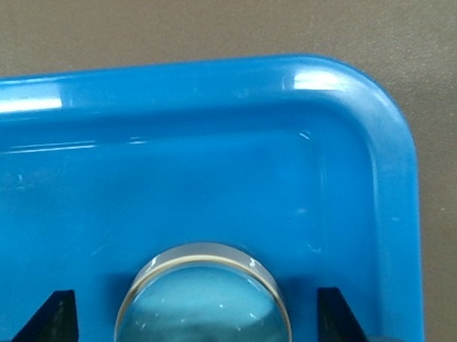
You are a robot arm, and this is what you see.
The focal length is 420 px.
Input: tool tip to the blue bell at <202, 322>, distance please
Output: Distance from the claw tips to the blue bell at <202, 322> is estimated at 36 mm.
